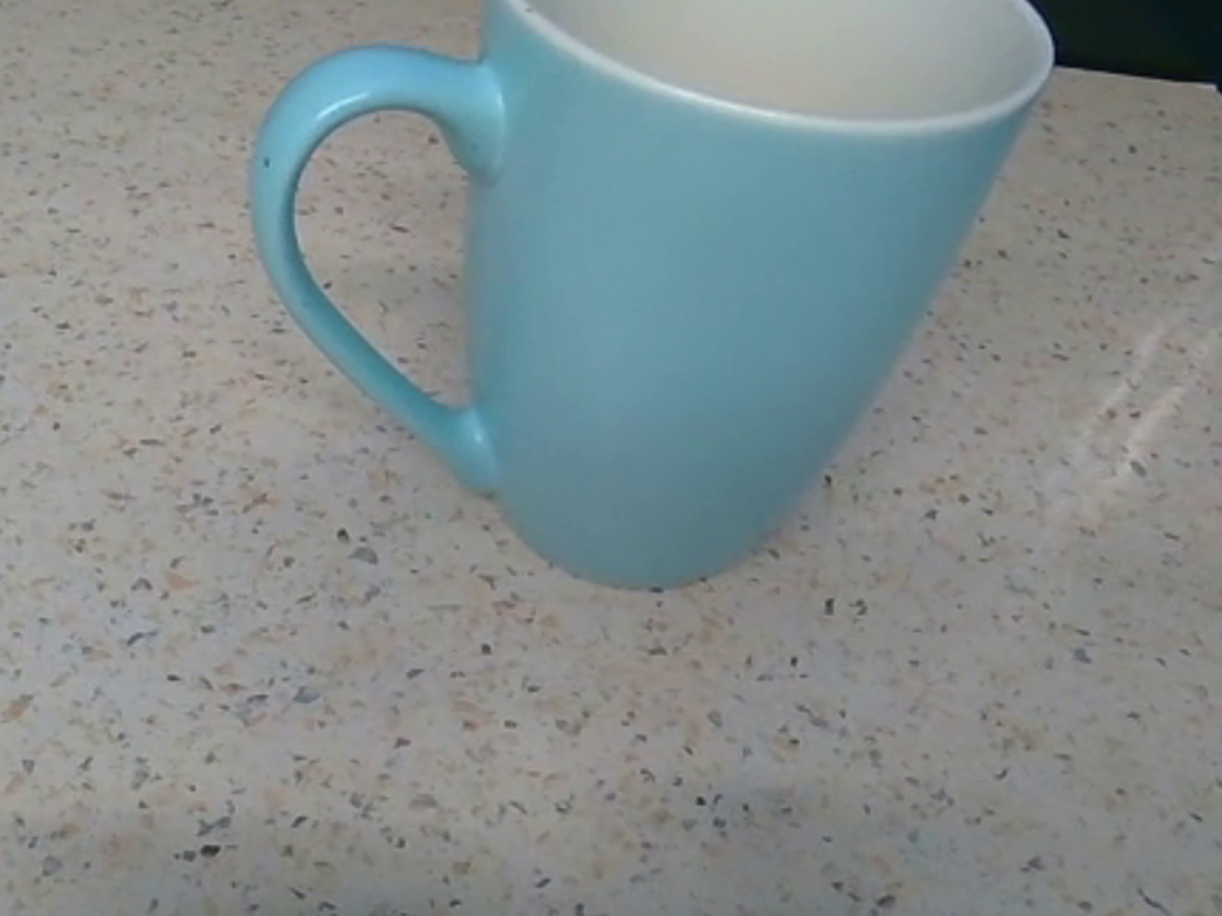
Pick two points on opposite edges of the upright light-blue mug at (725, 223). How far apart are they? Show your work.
Actual size ≈ 8.5 cm
Edge pixels: (485, 1), (886, 373)
Apparent size = sqrt((886 - 485)^2 + (373 - 1)^2) = 547 px
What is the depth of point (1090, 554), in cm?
24.5
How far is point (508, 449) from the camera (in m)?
0.207
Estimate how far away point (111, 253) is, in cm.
27.8
